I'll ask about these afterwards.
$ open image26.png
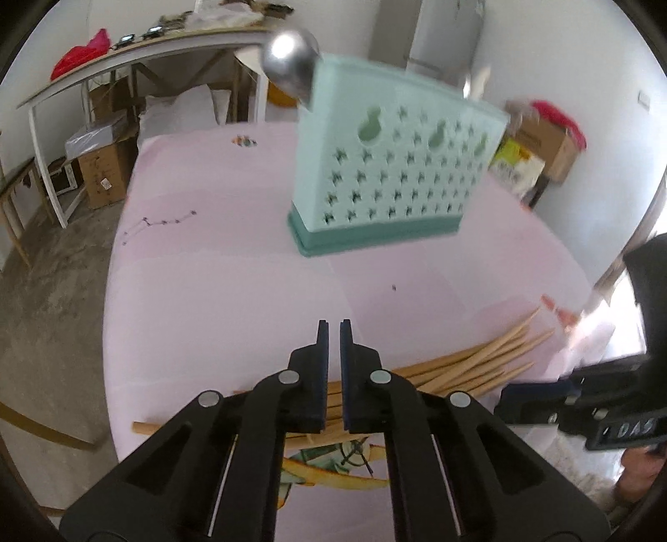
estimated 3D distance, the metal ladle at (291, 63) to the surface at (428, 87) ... 8.4 cm
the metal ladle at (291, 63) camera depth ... 10.8 cm
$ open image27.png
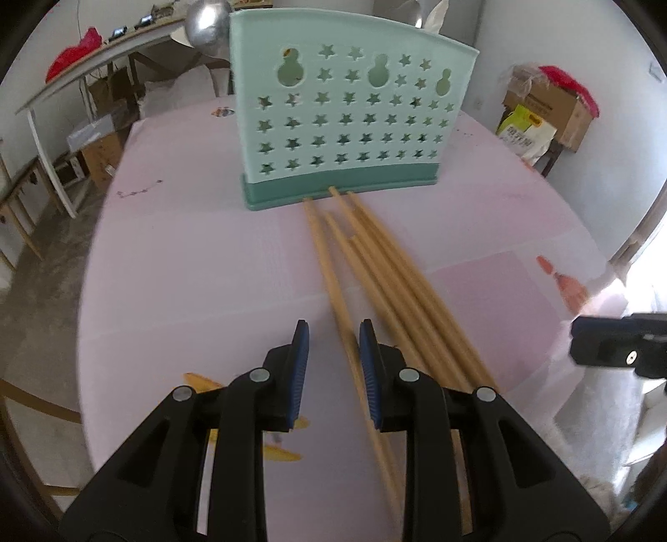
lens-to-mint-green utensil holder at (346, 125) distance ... 15.8 cm
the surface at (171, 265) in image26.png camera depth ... 16.4 cm
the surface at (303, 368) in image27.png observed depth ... 9.8 cm
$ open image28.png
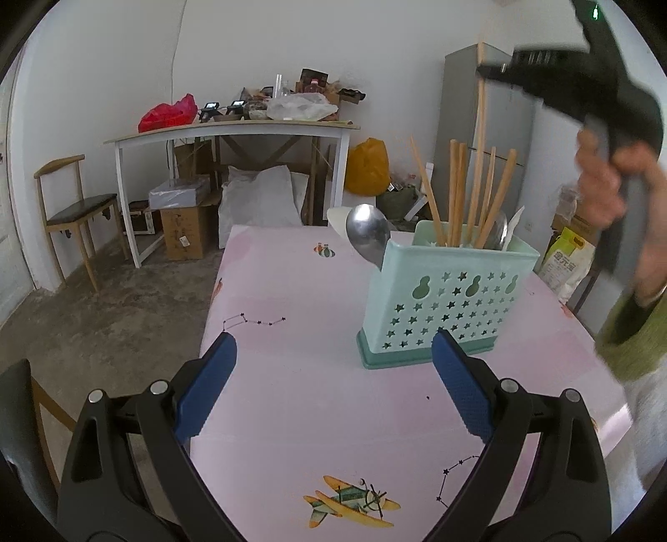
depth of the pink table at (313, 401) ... 21.0 cm
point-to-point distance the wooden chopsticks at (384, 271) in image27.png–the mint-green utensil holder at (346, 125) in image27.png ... 10.2 cm
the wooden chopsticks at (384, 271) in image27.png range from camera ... 15.3 cm
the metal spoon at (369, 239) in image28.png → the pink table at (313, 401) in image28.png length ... 15.1 cm
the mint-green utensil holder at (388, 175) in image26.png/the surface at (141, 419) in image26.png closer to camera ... The surface at (141, 419) in image26.png
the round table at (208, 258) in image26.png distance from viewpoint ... 17.6 cm
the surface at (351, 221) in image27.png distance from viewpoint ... 17.8 cm
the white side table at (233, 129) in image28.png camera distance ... 82.1 cm
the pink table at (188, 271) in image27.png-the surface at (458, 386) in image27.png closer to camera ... The surface at (458, 386) in image27.png
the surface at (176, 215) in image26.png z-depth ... 20.3 cm
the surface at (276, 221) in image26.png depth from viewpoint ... 21.8 cm
